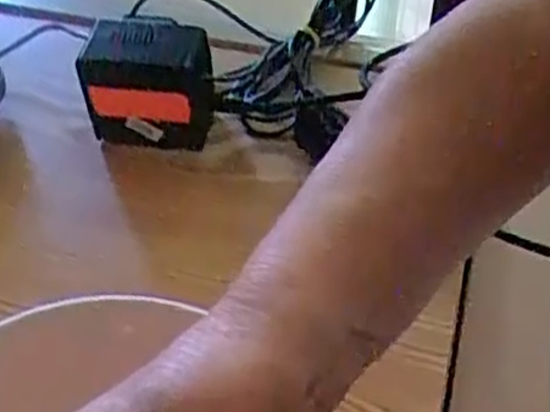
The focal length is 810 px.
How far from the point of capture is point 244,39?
0.641 m

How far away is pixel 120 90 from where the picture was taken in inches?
20.98

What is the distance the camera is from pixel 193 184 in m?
0.540

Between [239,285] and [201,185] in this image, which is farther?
[201,185]

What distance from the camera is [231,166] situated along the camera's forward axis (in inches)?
21.76

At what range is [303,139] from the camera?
0.564 metres

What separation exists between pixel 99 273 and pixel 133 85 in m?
0.123

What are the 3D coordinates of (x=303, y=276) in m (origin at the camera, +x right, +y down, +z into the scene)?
(0.009, 0.022, 0.249)

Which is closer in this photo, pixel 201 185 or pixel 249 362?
pixel 249 362

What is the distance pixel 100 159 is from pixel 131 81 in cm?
6.8

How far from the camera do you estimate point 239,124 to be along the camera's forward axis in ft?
1.861

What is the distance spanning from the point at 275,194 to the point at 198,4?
17.9 centimetres

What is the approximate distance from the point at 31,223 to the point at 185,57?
0.148 metres

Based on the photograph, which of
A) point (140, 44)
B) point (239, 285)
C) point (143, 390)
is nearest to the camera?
point (143, 390)

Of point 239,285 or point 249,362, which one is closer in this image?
point 249,362

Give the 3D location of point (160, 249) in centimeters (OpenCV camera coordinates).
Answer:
(-7.2, 2.7, 51.2)

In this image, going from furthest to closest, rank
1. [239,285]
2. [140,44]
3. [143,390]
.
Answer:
1. [140,44]
2. [239,285]
3. [143,390]

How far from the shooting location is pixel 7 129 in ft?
1.919

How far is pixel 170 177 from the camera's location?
547 millimetres

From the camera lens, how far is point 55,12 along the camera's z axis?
2.215ft

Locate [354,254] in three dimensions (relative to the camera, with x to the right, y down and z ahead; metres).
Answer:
(0.027, 0.016, 0.272)

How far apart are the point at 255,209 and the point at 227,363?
311 mm

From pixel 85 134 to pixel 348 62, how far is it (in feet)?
0.683
